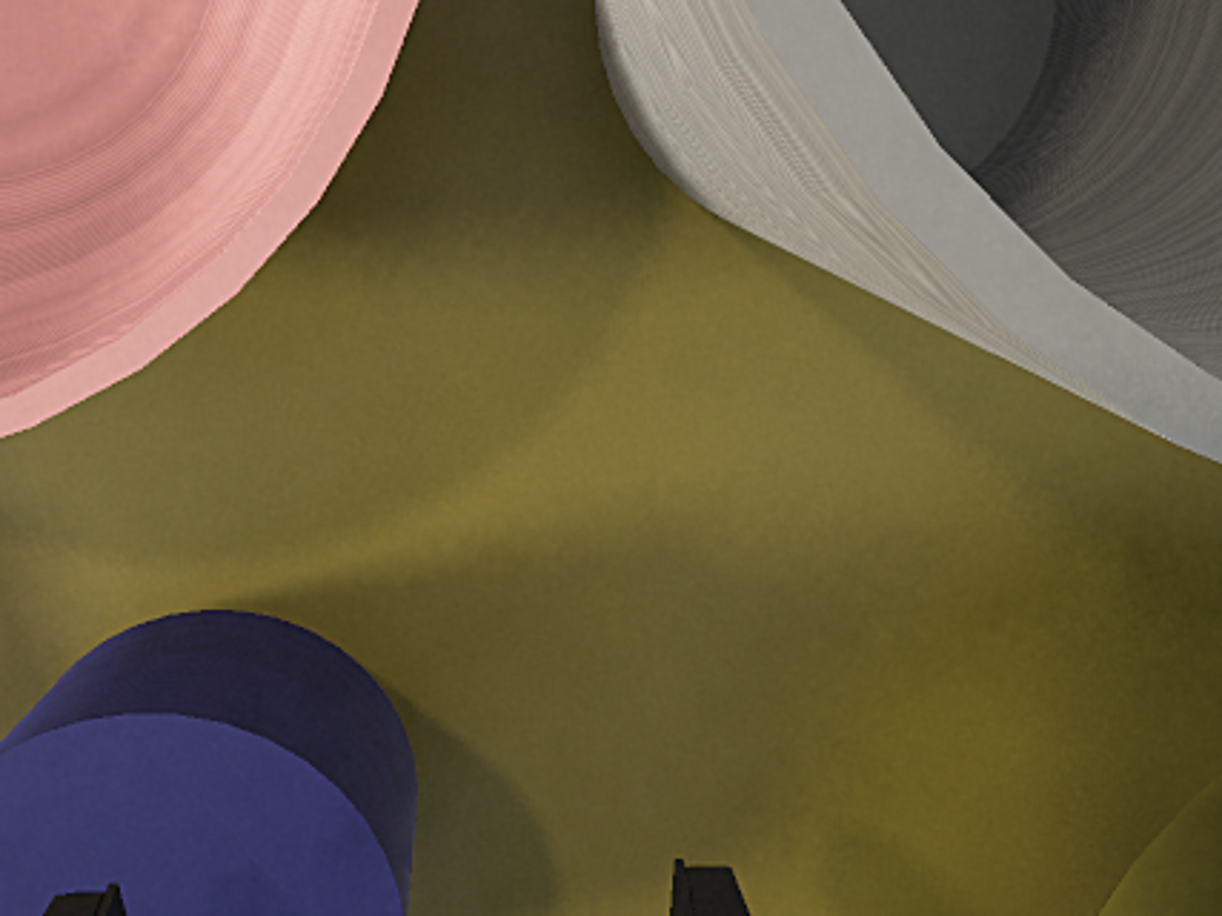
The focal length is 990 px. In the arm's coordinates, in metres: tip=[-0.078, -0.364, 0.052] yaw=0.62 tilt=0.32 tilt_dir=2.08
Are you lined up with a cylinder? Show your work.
Cylinder: pixel (184, 785)
Spot straight below the gripper: (423, 704)
Error right in the image ≈ -0.023 m
Error up in the image ≈ 0.007 m (as if seen from straight overhead; perspective puts the point's pixel below the landing spot)
Image right, in the arm's axes = (cos(yaw), sin(yaw)) = (cos(0.62), sin(0.62)) = (0.814, 0.581)
Image up, in the arm's axes = (-sin(yaw), cos(yaw)) = (-0.581, 0.814)
Move = error right × image right + error up × image up = -0.023 × (0.814, 0.581) + 0.007 × (-0.581, 0.814) = (-0.023, -0.008) m
Target = tip + move = (-0.078, -0.364) + (-0.023, -0.008) = (-0.101, -0.372) m
Length of the move = √((-0.023)² + (-0.008)²) = 0.024 m
Lined up (within 0.02 m)? 0.024 ≥ 0.02, so no
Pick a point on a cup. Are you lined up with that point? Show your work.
Cup: pixel (1017, 50)
Spot straight below the gripper: (423, 704)
Error right in the image ≈ 0.079 m
Error up in the image ≈ 0.086 m
Image right, in the arm's axes = (cos(yaw), sin(yaw)) = (cos(0.62), sin(0.62)) = (0.814, 0.581)
Image up, in the arm's axes = (-sin(yaw), cos(yaw)) = (-0.581, 0.814)
Move = error right × image right + error up × image up = 0.079 × (0.814, 0.581) + 0.086 × (-0.581, 0.814) = (0.014, 0.116) m
Target = tip + move = (-0.078, -0.364) + (0.014, 0.116) = (-0.064, -0.248) m
Length of the move = √(0.014² + 0.116²) = 0.117 m
Lined up (within 0.02 m)? 0.117 ≥ 0.02, so no
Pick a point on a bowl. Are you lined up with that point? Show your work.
Bowl: pixel (84, 90)
Spot straight below the gripper: (423, 704)
Error right in the image ≈ -0.038 m
Error up in the image ≈ 0.081 m
Image right, in the arm's axes = (cos(yaw), sin(yaw)) = (cos(0.62), sin(0.62)) = (0.814, 0.581)
Image up, in the arm's axes = (-sin(yaw), cos(yaw)) = (-0.581, 0.814)
Move = error right × image right + error up × image up = -0.038 × (0.814, 0.581) + 0.081 × (-0.581, 0.814) = (-0.078, 0.044) m
Target = tip + move = (-0.078, -0.364) + (-0.078, 0.044) = (-0.156, -0.320) m
Length of the move = √((-0.078)² + 0.044²) = 0.090 m
Lined up (within 0.02 m)? 0.090 ≥ 0.02, so no
